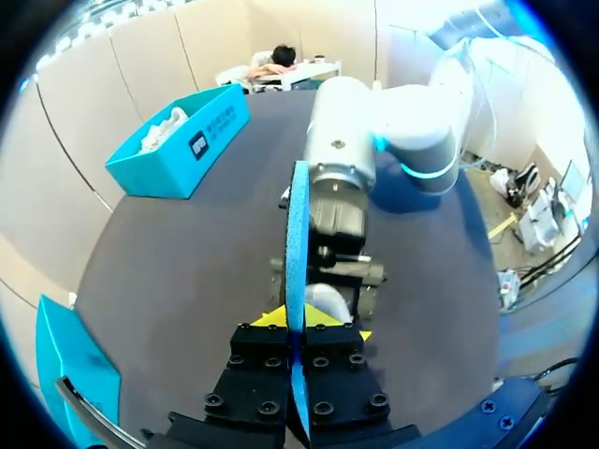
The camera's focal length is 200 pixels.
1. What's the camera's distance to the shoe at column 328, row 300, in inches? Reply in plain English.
Around 5.7 inches.
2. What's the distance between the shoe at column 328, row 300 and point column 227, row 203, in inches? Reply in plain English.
Roughly 11.4 inches in a straight line.
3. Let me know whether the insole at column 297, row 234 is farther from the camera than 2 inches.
yes
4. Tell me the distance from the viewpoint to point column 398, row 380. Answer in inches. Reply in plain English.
Its depth is about 6.9 inches.
